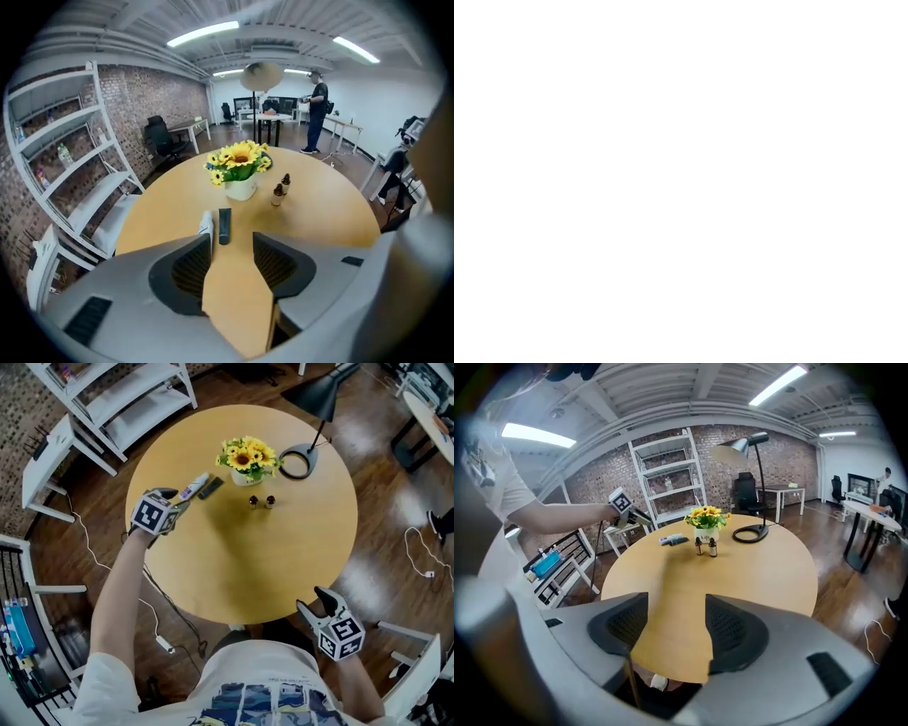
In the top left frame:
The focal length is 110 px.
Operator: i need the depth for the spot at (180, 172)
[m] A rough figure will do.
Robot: 0.55 m
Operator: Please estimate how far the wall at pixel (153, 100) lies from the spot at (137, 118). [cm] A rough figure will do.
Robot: 70 cm
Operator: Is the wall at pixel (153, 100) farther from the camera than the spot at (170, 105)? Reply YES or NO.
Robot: NO
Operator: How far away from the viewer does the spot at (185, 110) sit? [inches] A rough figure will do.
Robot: 125 in
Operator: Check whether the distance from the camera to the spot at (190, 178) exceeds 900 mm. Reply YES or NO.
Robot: NO
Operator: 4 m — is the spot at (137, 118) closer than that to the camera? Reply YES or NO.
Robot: YES
